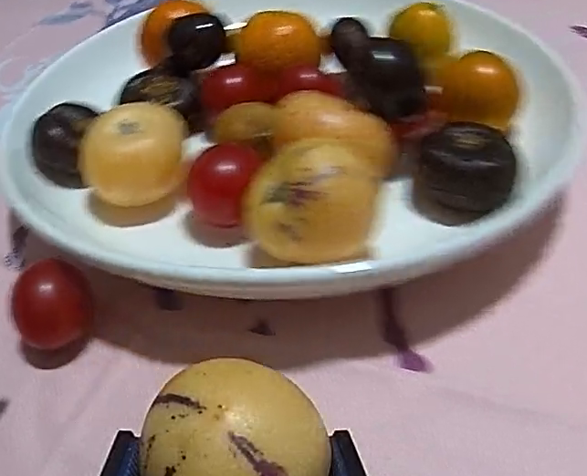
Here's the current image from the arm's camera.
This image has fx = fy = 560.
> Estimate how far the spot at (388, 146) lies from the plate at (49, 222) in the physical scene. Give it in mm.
122 millimetres
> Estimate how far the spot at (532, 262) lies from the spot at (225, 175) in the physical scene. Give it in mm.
114 millimetres
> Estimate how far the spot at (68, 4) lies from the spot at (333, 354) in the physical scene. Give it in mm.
451 millimetres
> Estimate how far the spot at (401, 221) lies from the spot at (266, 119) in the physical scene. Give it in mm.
66 millimetres
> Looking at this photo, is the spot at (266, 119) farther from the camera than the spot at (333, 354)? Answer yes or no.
yes
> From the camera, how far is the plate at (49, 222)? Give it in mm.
179 millimetres
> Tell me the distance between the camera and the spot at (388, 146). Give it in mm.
200 millimetres
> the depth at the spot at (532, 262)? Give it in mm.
194 millimetres
